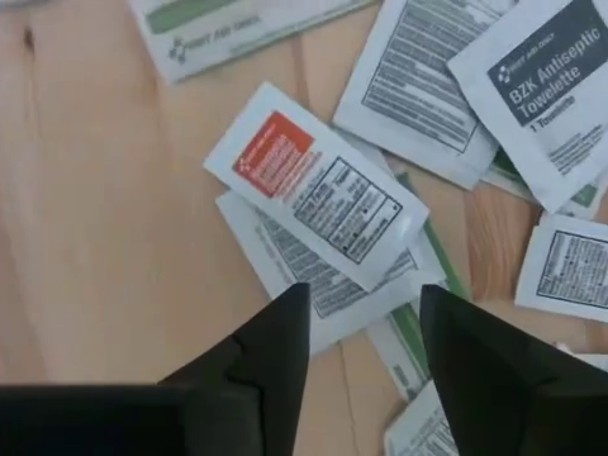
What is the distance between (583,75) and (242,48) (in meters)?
0.101

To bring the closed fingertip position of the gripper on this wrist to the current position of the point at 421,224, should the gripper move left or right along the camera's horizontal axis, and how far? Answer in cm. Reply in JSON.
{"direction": "right", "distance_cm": 1.9}

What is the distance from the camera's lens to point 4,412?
0.037m

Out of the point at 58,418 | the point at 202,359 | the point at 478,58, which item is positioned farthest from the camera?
the point at 478,58

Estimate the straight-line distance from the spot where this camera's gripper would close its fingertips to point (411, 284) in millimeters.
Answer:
24

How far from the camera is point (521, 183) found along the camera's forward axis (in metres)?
0.122

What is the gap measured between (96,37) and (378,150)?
0.086 m

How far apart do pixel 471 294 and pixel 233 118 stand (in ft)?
0.297

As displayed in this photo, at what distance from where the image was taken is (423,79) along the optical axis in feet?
0.384

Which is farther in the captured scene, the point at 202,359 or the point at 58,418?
the point at 202,359

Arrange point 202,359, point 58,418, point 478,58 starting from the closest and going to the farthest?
1. point 58,418
2. point 202,359
3. point 478,58

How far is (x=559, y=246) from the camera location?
0.124 m

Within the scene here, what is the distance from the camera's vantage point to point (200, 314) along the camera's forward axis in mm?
128

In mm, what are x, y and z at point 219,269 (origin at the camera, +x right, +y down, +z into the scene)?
(-25, 12, 127)

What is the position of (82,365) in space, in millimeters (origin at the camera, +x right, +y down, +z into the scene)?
(-68, 42, 130)

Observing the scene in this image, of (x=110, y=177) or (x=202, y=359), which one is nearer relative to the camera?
(x=202, y=359)

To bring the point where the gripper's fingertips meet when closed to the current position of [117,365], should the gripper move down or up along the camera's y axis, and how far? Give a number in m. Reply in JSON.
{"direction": "down", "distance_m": 0.024}

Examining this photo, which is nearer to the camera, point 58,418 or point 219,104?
point 58,418

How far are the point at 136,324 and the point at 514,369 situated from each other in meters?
0.108

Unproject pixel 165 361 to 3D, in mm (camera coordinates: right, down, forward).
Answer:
(-43, 41, 130)

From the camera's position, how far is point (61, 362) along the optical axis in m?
0.130

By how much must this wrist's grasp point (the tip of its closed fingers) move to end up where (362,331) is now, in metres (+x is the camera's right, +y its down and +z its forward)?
(0.002, 0.014, 0.020)

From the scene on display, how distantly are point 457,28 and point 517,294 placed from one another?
0.083m

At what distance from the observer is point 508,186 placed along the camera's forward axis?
0.122 meters

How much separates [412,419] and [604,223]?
0.088 metres

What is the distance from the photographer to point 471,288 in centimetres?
12.6

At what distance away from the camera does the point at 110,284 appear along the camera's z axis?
127 millimetres
